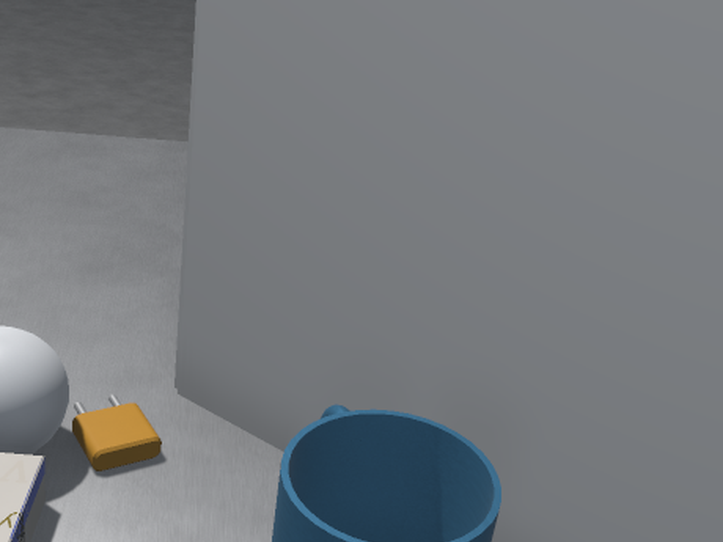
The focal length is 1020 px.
At what distance from the camera does the mug at [382, 503] appear (centimeters)? Roughly is fine.
45 centimeters
For this photo, is the surface at [335, 22] or the surface at [113, 373] closer to the camera?
The surface at [335, 22]
Say the depth of the charger at [115, 435]. I need it in centimeters. Roughly is fine.
52 centimeters
Can you measure the charger at [115, 435] to the mug at [382, 503] (centimeters)? Roughly is fine.
15 centimeters
